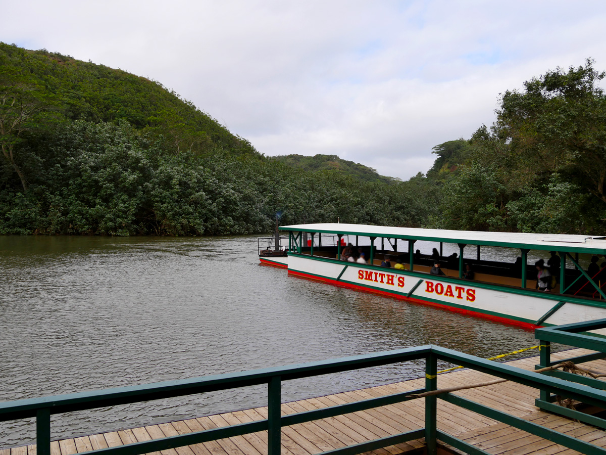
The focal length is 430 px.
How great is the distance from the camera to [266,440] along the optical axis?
452 centimetres

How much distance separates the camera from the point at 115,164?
51125 mm

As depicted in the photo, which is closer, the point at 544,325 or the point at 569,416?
the point at 569,416

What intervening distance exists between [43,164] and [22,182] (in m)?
3.25

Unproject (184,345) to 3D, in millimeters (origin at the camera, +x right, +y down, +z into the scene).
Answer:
(-3180, 3139, 11453)

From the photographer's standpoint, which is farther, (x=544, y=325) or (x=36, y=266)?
(x=36, y=266)

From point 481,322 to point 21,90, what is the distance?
170ft

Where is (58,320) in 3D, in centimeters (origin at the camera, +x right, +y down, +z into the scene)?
(-794, 301, 1391)

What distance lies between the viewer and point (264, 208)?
205 feet

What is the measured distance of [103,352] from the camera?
11.0 meters

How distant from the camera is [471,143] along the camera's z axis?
56.6 meters

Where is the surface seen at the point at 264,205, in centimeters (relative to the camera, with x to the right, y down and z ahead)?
(-562, -331, 6312)

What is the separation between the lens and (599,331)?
36.1ft

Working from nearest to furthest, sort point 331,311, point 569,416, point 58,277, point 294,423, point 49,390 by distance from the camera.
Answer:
1. point 294,423
2. point 569,416
3. point 49,390
4. point 331,311
5. point 58,277

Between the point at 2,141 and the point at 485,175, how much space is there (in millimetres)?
52075

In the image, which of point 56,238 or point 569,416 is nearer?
point 569,416

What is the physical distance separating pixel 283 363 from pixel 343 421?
17.6ft

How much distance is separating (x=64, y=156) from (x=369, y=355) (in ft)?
195

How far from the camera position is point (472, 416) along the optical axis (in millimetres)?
5117

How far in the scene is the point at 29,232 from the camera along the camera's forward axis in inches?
1930

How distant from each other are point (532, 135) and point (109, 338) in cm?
3239

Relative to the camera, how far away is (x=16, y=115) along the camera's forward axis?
157 feet

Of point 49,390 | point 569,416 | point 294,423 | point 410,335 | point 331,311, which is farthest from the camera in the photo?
point 331,311
